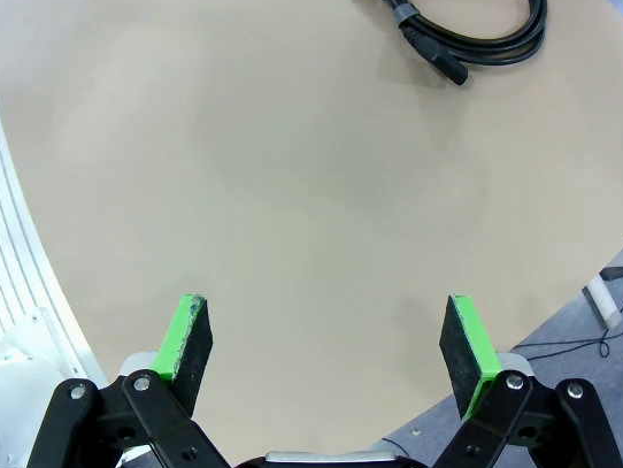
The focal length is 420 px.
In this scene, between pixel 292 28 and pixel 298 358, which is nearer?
pixel 298 358

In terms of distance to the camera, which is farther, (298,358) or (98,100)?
(98,100)

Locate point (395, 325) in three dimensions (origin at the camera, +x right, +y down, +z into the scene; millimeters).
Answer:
(62, 67, 295)

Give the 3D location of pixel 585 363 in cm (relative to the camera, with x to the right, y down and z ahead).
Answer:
(85.5, 40.6, 105.7)

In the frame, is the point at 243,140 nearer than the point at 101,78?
Yes

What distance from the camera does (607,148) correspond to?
0.937 feet

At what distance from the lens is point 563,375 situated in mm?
1064

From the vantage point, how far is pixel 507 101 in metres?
0.299

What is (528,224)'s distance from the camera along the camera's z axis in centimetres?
29.0

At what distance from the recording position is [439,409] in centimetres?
109.6

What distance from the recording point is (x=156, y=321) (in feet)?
1.034

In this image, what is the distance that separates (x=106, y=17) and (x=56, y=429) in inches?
16.38

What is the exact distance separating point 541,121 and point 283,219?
0.224 metres

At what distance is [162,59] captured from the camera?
0.338m

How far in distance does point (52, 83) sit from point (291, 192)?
28.5 cm

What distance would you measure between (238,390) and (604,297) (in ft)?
3.952

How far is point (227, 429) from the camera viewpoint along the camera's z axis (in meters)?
0.301

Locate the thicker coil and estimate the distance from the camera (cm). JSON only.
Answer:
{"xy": [471, 0], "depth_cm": 31.0}
